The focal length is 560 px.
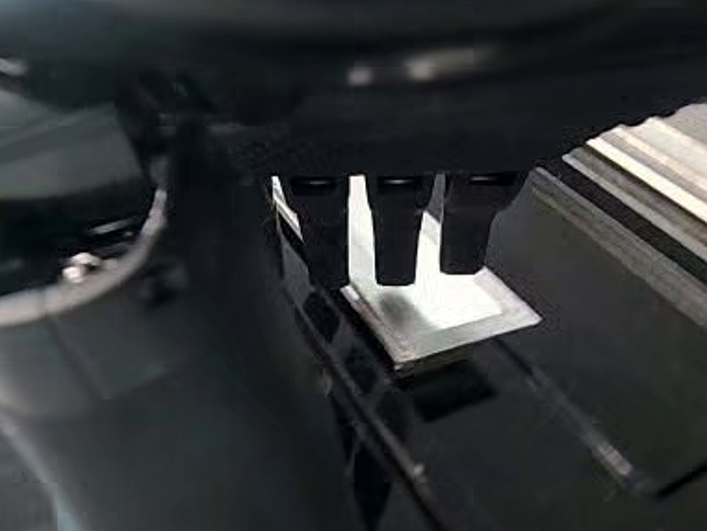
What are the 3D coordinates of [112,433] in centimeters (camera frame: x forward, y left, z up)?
(5.1, 2.2, -1.5)

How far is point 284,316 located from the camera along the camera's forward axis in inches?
2.34

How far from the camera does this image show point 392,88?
5.2 cm

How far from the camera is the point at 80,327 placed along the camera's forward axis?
0.154 ft

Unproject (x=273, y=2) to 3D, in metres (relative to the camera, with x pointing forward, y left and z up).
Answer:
(0.045, 0.006, 0.019)

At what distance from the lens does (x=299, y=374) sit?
60mm

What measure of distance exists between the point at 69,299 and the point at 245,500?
26mm

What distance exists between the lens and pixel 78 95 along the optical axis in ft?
0.165

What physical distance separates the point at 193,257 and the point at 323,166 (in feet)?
0.066

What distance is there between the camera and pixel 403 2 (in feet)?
0.151

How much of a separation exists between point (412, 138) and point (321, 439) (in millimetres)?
34

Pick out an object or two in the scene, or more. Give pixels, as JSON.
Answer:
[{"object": "dark dishwasher panel", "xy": [633, 504]}, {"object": "small metal plate", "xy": [437, 314]}]

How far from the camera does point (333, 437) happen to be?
0.210ft

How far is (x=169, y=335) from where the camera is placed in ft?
0.163
